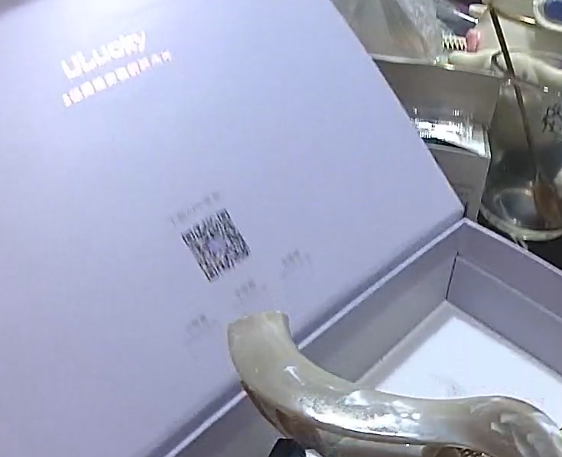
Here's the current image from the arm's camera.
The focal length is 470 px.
measured distance pixel (219, 387) to pixel (160, 140) (mm) = 87
pixel (303, 374) camera distance (mm) = 104
farther from lens, pixel (167, 254) or pixel (434, 226) = pixel (434, 226)
proximity winner pixel (341, 258) vs pixel (219, 387) = pixel (219, 387)
3D dist pixel (342, 440) to pixel (303, 374) (mm) = 18
